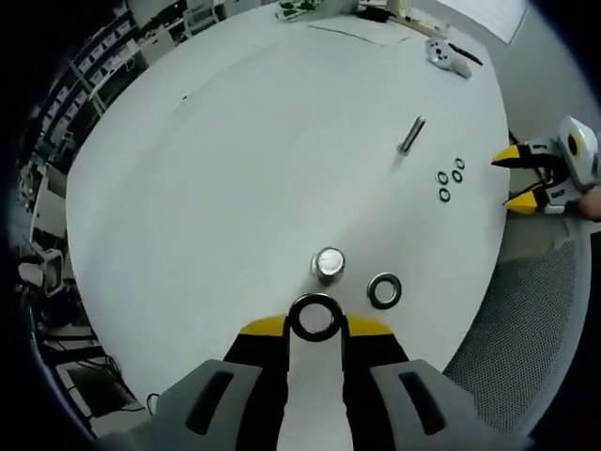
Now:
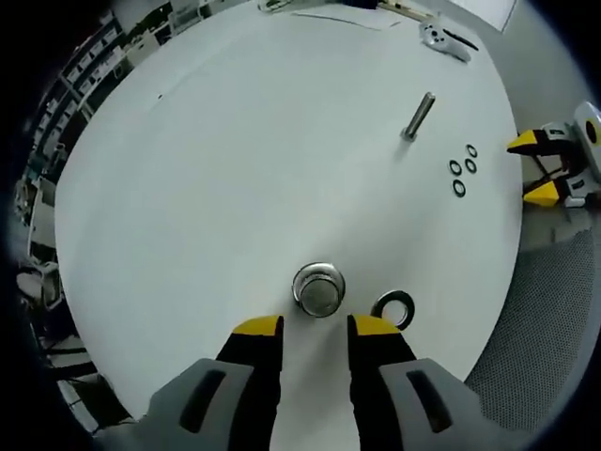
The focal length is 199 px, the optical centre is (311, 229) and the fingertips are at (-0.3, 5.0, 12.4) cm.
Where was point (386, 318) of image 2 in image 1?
[378, 298]
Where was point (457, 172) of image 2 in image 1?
[444, 181]
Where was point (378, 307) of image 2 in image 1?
[372, 287]
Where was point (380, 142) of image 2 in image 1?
[379, 155]
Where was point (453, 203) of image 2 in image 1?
[438, 208]
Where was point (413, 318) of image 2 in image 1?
[400, 299]
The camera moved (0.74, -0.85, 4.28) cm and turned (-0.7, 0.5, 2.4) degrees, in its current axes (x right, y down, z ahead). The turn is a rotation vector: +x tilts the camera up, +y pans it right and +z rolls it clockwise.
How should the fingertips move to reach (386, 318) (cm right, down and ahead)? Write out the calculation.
Same point in image 1: (378, 298)
Lens distortion: too large to triangulate
Estimated depth: about 13.9 cm
Right of the camera: about 6.0 cm
Down from the camera: about 7.1 cm
From the fingertips = (right, down, depth) - fingertips = (6.0, 7.1, 13.9) - (-0.3, 5.0, 12.4) = (6.3, 2.1, 1.5) cm
Between the fingers? no
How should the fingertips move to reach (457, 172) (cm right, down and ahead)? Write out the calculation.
Same point in image 1: (444, 181)
Lens distortion: too large to triangulate
Estimated depth: about 16.6 cm
Right of the camera: about 15.8 cm
Down from the camera: about -6.1 cm
From the fingertips = (right, down, depth) - fingertips = (15.8, -6.1, 16.6) - (-0.3, 5.0, 12.4) = (16.1, -11.1, 4.2) cm
Between the fingers? no
